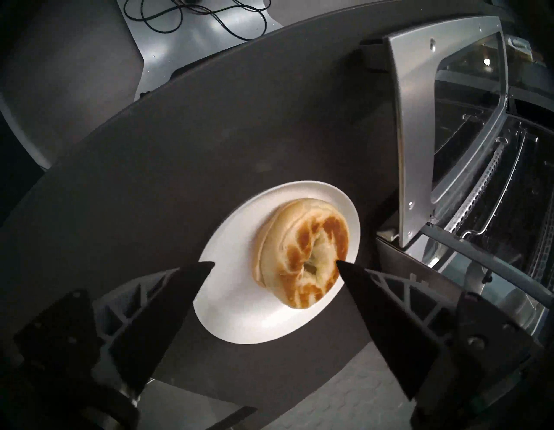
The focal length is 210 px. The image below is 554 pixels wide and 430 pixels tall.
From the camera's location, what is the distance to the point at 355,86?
0.603 ft

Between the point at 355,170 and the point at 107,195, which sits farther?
the point at 355,170

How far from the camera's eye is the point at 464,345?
0.133 ft

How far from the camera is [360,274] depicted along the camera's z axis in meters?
0.093

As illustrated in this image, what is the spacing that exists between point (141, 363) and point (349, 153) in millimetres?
220

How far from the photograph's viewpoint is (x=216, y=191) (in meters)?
0.159

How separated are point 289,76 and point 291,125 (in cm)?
3.6

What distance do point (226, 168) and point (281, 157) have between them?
4.8cm

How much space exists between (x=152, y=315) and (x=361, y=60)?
0.241m

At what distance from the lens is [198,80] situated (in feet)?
0.414

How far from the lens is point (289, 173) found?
0.184m

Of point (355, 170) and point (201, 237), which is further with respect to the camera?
point (355, 170)

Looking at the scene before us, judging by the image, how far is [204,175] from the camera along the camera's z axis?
0.492ft

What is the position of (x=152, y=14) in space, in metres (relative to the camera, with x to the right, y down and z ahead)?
(-0.439, -0.702, 0.591)

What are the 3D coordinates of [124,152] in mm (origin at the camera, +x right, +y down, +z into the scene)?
(-93, -36, 121)

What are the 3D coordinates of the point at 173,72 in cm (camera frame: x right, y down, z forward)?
(-37.9, -51.7, 72.1)

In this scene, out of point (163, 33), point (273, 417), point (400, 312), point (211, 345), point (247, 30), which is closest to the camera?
point (400, 312)

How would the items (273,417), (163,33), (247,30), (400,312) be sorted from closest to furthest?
(400,312) → (273,417) → (163,33) → (247,30)

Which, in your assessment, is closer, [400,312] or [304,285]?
[400,312]

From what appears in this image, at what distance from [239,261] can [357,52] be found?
216 millimetres

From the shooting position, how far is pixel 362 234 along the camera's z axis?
26.8cm

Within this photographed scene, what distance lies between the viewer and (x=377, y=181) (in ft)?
0.804

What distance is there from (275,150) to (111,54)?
0.882 m
